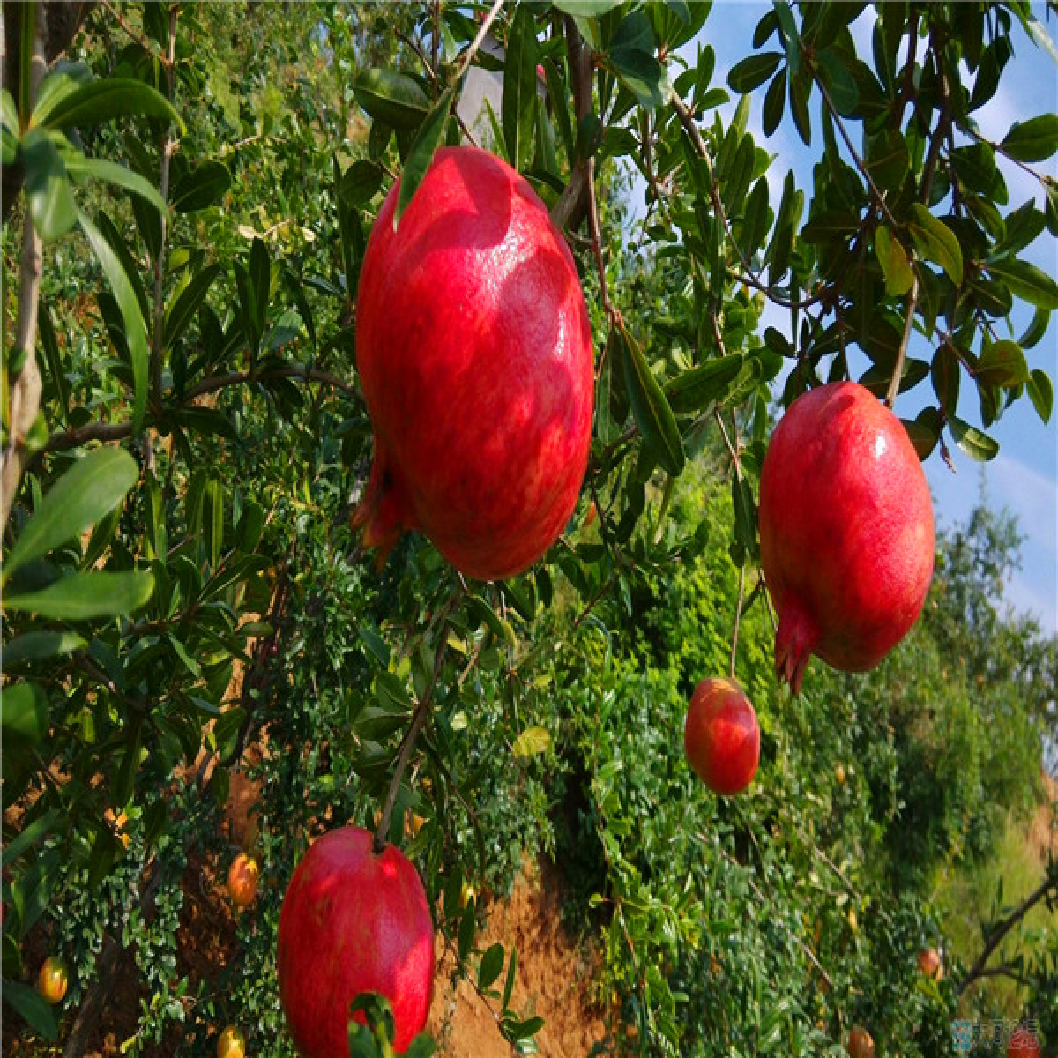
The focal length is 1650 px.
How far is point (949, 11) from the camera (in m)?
0.625
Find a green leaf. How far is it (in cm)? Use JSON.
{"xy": [127, 316], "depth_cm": 40.9}
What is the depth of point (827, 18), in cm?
56.5
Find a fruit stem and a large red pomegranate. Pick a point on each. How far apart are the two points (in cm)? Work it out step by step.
Fruit stem: pixel (417, 722), depth ≈ 59.7 cm
Large red pomegranate: pixel (473, 369), depth ≈ 44.4 cm
Offset in the image plane ≈ 11.6 cm
Depth offset = 59.7 − 44.4 = 15.3 cm
Total distance = √(offset in the image plane² + depth offset²) = √(11.6² + 15.3²) = 19.2 cm
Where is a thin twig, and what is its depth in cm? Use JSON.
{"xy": [164, 233], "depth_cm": 60.3}
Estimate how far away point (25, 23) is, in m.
0.411
